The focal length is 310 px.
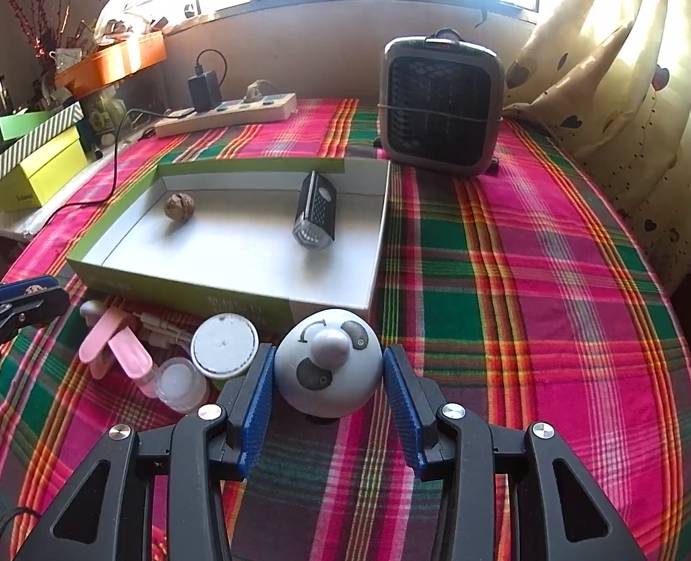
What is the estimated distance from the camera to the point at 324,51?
0.471 m

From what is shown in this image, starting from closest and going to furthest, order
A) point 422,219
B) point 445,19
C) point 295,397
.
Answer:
point 295,397
point 422,219
point 445,19

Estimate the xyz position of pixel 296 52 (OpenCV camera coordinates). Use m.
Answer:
(-0.089, -0.442, 0.479)

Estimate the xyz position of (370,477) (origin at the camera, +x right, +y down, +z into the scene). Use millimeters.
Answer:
(12, 89, 120)

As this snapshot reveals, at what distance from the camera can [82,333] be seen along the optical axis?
171 mm

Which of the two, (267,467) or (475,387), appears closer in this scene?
(267,467)

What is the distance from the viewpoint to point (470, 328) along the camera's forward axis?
171 millimetres

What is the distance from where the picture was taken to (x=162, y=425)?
0.134 meters

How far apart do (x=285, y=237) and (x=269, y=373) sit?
0.460 ft

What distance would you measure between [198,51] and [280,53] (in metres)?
0.196

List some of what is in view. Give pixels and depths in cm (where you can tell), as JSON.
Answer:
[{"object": "small heater", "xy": [441, 101], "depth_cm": 23.1}, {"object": "small clear jar", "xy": [181, 382]}, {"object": "white round lid", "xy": [223, 343], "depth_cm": 13.4}, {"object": "pale blue domed toy", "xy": [327, 369], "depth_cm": 10.5}]

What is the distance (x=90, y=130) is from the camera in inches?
18.46

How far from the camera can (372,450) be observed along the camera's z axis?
12.9 centimetres

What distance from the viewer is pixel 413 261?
0.684ft

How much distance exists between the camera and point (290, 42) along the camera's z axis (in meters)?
0.466

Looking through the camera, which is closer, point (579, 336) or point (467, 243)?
point (579, 336)

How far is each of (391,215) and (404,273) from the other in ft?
0.206

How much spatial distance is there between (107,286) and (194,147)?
276 mm
